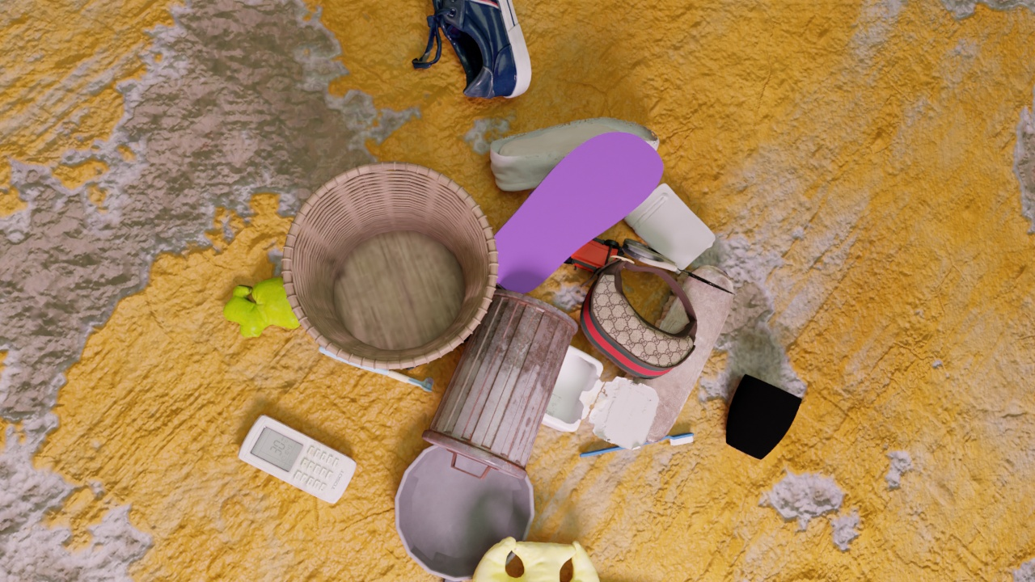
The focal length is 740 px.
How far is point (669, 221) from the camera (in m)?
1.047
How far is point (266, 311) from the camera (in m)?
0.913
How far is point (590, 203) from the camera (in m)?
0.911
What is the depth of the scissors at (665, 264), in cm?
101.7
